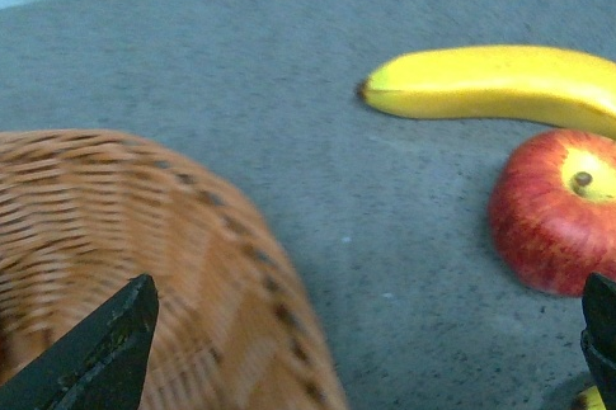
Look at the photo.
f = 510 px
Prompt: How far is the apple from the end effector fingertips, in centimetres? Return JSON.
Response: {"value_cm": 13.5}

